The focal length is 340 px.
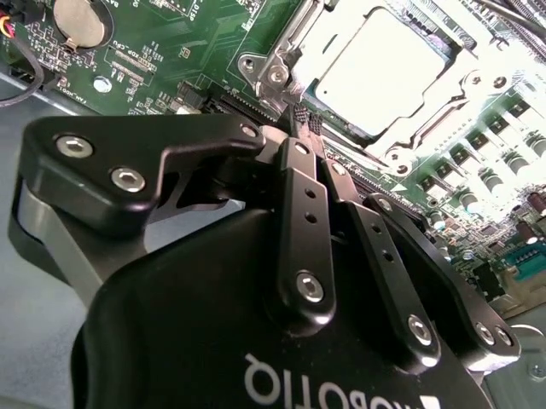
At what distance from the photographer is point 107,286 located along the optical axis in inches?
2.39

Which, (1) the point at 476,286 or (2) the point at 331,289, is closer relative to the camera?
(2) the point at 331,289

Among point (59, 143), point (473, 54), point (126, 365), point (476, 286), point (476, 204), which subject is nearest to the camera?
point (126, 365)

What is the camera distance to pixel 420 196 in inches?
7.38

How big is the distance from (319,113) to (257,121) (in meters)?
0.029

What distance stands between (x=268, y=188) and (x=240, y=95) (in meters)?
0.062

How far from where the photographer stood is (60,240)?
0.073m

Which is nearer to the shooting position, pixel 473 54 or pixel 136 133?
pixel 136 133

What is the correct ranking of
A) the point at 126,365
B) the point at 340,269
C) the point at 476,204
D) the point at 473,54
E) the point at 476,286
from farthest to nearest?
the point at 476,286, the point at 476,204, the point at 473,54, the point at 340,269, the point at 126,365

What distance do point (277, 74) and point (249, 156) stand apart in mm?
49

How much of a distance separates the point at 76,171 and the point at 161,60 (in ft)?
0.321

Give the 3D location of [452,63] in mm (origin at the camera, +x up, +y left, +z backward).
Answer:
(57, -73, -135)

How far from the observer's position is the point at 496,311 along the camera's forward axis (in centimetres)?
20.8

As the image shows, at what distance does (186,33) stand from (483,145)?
14.4cm

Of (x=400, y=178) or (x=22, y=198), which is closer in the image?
(x=22, y=198)

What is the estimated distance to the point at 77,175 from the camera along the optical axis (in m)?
0.068

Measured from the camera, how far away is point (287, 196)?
0.307 ft

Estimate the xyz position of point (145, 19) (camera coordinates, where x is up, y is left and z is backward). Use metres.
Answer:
(0.076, 0.052, -0.138)

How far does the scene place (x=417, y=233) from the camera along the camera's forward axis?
122mm

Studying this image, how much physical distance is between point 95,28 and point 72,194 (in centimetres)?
10.1

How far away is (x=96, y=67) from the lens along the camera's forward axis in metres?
0.152

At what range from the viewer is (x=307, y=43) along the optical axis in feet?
0.440

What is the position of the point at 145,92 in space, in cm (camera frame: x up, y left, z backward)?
(5.2, 5.9, -15.8)
